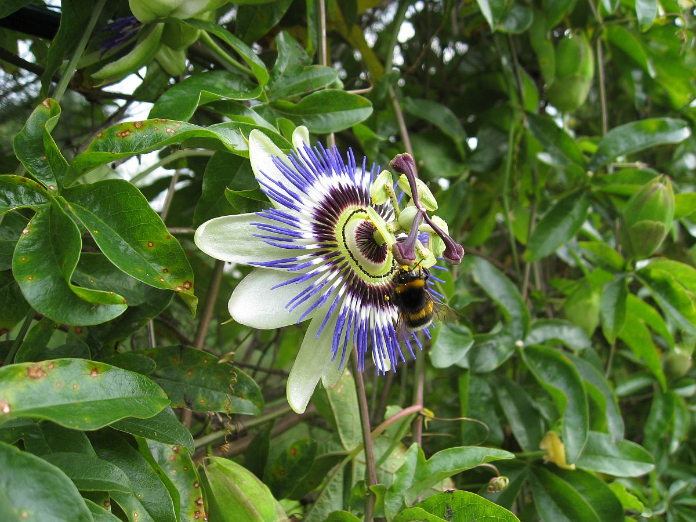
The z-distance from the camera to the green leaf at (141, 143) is 27 cm.
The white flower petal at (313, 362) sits 30 cm from the camera.
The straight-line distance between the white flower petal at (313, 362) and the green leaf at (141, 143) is 9 cm.
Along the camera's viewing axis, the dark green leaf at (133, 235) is 27 cm out.
